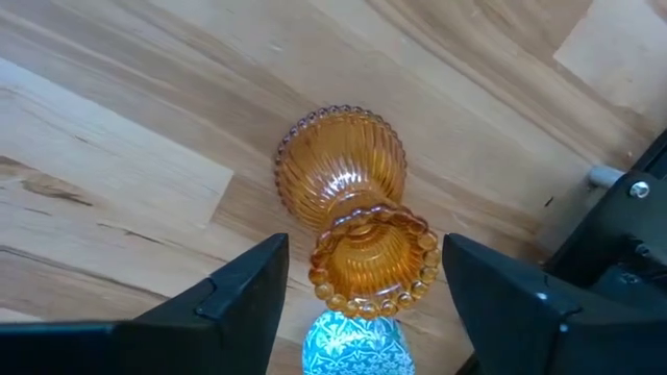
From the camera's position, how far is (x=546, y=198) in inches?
8.03

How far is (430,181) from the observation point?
0.192 m

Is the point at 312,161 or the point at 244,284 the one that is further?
the point at 312,161

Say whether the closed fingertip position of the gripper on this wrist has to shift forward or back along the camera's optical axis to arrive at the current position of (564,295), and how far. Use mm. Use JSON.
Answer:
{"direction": "back", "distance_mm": 44}

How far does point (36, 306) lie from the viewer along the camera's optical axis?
0.191 metres

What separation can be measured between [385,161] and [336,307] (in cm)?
7.6

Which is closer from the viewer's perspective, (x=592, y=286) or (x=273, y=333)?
(x=273, y=333)

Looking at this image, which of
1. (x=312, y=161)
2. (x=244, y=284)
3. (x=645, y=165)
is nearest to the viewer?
(x=244, y=284)

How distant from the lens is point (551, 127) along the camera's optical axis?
0.616ft

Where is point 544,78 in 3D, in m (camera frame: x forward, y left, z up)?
(0.178, -0.109, 0.058)

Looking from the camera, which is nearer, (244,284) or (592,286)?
(244,284)

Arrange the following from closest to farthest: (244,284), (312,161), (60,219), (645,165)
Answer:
(244,284)
(312,161)
(60,219)
(645,165)

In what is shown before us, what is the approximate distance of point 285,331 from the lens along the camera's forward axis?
217 mm

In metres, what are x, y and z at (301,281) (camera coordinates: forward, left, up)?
(0.205, 0.022, -0.057)

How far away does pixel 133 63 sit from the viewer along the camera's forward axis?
0.504 feet

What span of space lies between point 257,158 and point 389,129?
2.73 inches

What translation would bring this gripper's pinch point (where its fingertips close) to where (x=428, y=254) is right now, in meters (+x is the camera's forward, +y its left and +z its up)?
(-0.009, -0.016, -0.001)

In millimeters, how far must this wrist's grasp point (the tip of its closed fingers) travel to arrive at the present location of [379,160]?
56

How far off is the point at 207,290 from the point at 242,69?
122 mm

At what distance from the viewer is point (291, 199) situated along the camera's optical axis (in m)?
0.166

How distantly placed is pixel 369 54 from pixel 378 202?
0.293 feet

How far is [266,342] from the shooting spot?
8.2 cm

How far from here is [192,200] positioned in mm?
179

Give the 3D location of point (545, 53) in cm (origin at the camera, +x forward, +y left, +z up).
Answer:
(17.3, -10.7, 7.0)

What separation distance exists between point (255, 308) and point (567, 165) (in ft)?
0.659

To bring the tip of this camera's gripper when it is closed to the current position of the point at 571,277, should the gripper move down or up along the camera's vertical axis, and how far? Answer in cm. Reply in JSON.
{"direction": "down", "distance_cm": 3.2}

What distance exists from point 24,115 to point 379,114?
0.169 metres
